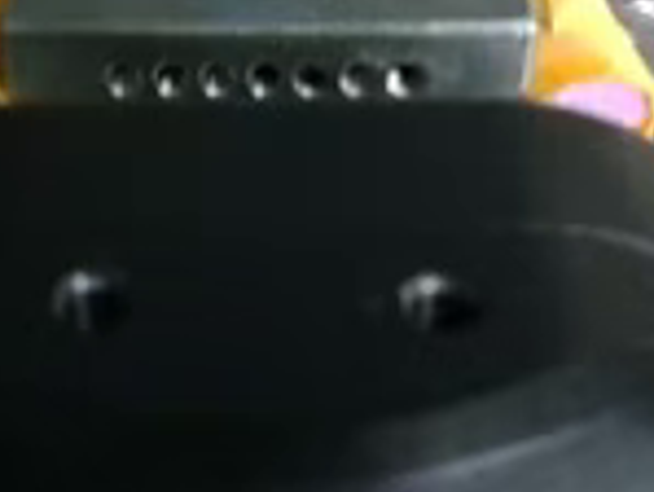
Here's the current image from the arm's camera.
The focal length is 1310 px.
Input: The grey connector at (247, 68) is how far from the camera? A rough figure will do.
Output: From the viewpoint of this photo, the grey connector at (247, 68) is 10cm away.
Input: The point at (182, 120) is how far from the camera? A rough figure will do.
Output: From the viewpoint of this photo, the point at (182, 120) is 8cm away.
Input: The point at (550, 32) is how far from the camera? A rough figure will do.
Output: From the viewpoint of this photo, the point at (550, 32) is 11cm away.
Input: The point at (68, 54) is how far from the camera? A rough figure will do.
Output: From the viewpoint of this photo, the point at (68, 54) is 10cm away.
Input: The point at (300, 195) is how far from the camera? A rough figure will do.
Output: From the viewpoint of this photo, the point at (300, 195) is 8cm away.
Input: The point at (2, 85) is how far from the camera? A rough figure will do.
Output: From the viewpoint of this photo, the point at (2, 85) is 10cm away.
